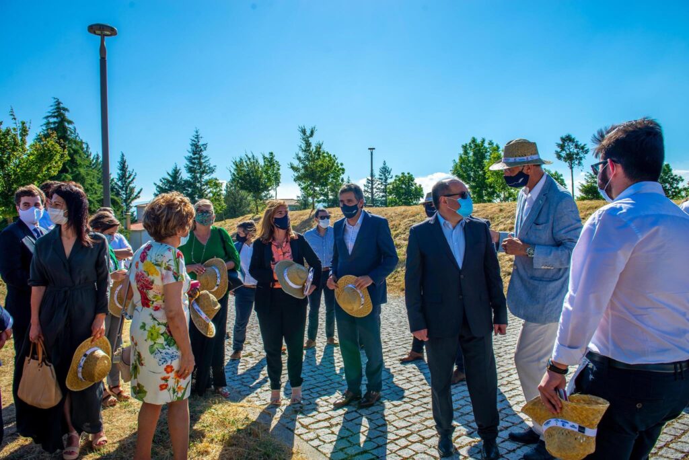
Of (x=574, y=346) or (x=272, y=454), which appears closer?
(x=574, y=346)

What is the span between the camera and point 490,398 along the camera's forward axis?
3779mm

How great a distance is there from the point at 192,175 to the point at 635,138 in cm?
7117

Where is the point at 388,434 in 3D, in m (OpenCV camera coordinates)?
(0.40, 1.87, 4.24)

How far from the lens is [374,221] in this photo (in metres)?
5.15

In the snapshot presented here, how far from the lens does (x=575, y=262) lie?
2172 millimetres

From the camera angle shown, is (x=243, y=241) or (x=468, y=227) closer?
(x=468, y=227)

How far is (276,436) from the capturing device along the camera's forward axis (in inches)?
169

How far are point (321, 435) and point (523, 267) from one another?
2.38 m

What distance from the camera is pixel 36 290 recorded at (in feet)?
12.5

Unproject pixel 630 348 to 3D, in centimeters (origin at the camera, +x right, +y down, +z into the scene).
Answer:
(129, 53, 208)

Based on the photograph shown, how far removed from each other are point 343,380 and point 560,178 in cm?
6206

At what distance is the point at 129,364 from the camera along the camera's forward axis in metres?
3.44

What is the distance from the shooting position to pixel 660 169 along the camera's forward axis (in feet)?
7.26

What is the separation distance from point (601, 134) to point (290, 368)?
3.88 meters

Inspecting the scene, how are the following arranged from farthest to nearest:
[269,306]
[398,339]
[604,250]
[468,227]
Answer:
[398,339], [269,306], [468,227], [604,250]

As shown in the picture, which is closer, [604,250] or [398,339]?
[604,250]

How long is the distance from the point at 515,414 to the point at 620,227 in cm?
315

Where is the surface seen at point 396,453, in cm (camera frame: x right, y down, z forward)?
(44, 187, 387)

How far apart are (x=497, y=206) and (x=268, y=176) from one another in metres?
25.4

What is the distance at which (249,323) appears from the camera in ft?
30.9

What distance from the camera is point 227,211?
2511 inches

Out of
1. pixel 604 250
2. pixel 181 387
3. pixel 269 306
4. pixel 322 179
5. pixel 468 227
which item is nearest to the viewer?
pixel 604 250
